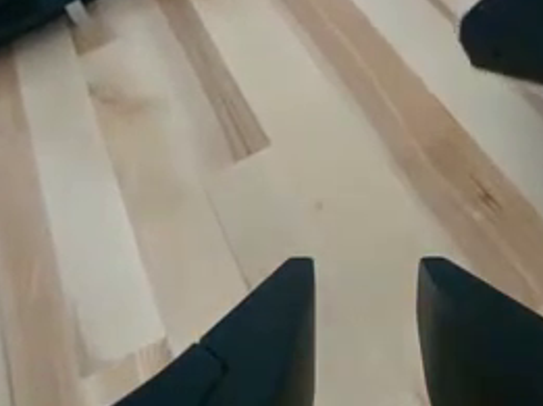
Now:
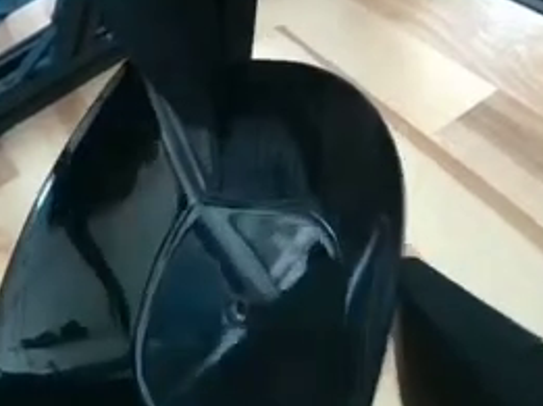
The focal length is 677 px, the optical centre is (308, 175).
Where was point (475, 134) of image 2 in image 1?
hidden
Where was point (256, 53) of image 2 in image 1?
out of view
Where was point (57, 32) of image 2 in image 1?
out of view
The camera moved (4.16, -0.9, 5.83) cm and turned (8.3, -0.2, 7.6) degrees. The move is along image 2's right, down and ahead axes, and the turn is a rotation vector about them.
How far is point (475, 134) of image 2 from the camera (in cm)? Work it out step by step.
Match in image 1: hidden, so can't triangulate
Depth: about 31.5 cm
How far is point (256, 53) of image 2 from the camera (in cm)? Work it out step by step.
Match in image 1: out of view, so can't triangulate
Depth: about 42.4 cm
